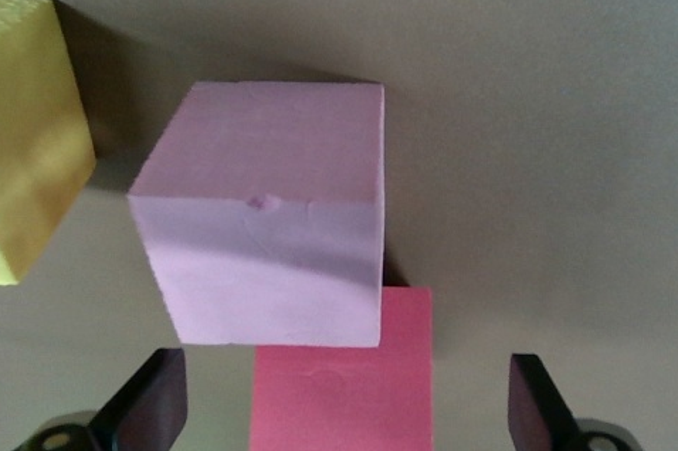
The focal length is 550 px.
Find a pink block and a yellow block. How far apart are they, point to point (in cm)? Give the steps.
Pink block: at (257, 195), depth: about 13.5 cm
Yellow block: at (7, 142), depth: about 14.6 cm
Difference across the image: about 7.1 cm
Depth difference = 14.6 - 13.5 = 1.1 cm
Total distance = sqrt(difference across the image^2 + depth difference^2) = sqrt(7.1^2 + 1.1^2) = 7.2 cm
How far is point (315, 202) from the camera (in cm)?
13.3
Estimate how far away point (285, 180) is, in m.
0.140
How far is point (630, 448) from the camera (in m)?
0.105
